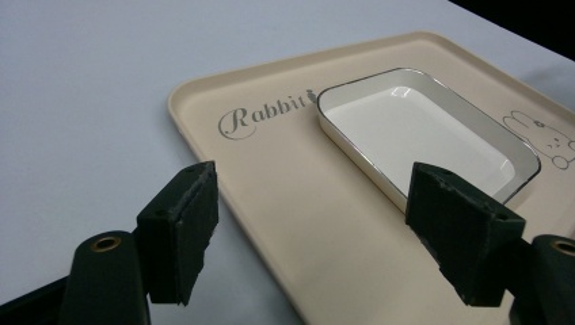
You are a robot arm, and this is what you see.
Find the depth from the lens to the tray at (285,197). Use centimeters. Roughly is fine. 20 centimeters
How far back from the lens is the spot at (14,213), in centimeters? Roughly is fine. 17 centimeters
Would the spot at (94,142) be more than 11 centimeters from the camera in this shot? yes
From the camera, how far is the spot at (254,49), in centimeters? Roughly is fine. 33 centimeters
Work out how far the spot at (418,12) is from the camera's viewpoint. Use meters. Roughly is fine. 0.49 meters
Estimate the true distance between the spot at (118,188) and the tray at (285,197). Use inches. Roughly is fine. 4 inches
